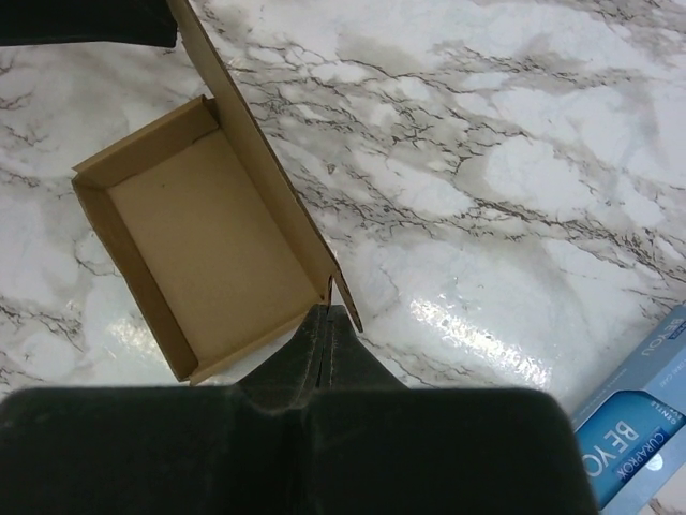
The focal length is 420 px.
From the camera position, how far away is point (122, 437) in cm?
3.2

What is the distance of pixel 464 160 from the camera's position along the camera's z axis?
0.827 ft

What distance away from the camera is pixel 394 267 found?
0.244 meters

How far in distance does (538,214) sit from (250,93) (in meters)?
0.190

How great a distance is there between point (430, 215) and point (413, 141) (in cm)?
4.7

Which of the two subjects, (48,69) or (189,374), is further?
(48,69)

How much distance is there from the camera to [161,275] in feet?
0.800

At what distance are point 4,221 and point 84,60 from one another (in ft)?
0.373

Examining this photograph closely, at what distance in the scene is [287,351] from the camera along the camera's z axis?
0.329 feet

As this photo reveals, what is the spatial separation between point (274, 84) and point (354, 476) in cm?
26.9

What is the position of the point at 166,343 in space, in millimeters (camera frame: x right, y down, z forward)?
(-96, 45, 224)

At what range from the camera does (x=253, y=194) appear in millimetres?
248

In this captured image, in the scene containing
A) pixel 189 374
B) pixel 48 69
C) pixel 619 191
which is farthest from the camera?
pixel 48 69

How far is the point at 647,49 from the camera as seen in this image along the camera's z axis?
0.849 feet

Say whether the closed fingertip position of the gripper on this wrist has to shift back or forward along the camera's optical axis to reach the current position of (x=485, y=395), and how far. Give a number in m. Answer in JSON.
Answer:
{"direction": "back", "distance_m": 0.115}

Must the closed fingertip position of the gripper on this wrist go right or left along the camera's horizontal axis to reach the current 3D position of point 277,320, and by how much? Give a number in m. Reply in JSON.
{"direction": "left", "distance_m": 0.033}

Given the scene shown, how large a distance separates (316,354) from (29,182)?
0.846ft

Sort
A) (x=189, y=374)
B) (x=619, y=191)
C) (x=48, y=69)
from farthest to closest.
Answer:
(x=48, y=69) → (x=619, y=191) → (x=189, y=374)

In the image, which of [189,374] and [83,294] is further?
[83,294]

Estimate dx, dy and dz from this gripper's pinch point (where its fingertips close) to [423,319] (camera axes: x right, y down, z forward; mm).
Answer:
(50, 14, 90)

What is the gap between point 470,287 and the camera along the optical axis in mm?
241

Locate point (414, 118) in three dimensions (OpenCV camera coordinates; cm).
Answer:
(4.2, -8.6, 25.7)

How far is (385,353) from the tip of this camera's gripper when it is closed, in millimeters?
98

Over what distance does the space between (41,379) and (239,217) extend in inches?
5.83

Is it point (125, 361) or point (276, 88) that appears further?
point (276, 88)

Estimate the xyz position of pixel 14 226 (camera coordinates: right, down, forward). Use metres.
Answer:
(-0.203, -0.020, 0.255)

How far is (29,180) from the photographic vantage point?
0.848 feet
